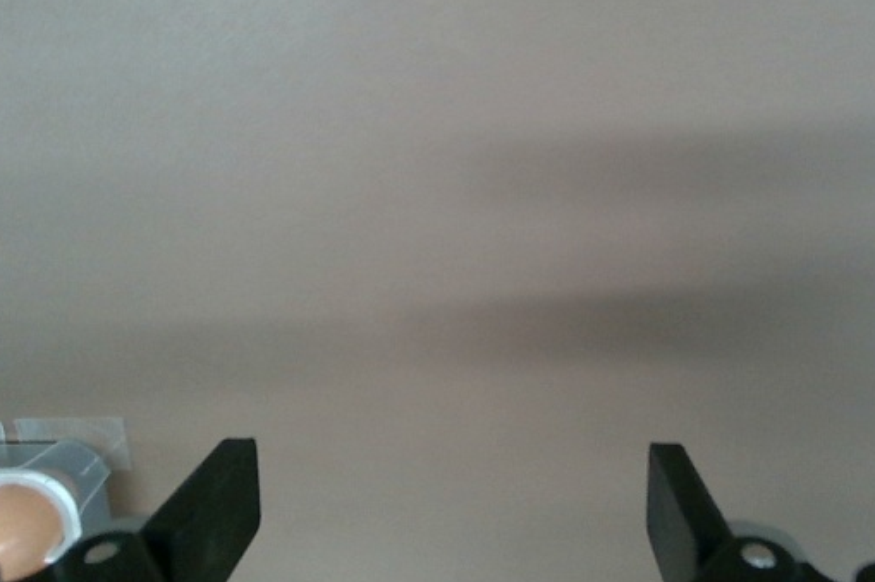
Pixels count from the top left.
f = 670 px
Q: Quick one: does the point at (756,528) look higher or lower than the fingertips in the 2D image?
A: Lower.
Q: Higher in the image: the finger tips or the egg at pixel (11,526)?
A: The finger tips.
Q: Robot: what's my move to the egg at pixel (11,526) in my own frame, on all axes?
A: Left 0.213 m, down 0.098 m, forward 0.130 m.
